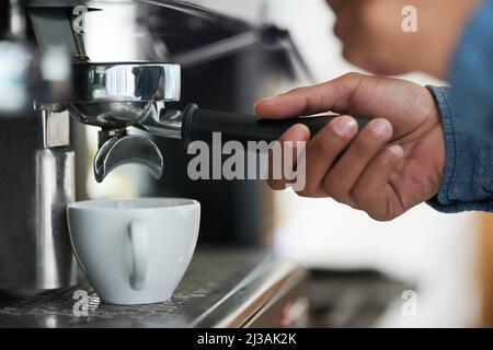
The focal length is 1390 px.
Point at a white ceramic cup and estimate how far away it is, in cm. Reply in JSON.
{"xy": [134, 246], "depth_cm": 89.2}
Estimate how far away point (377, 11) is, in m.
0.801
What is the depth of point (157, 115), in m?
0.904
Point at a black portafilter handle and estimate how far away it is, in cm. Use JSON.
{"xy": [243, 126], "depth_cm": 88.7}
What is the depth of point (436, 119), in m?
1.010
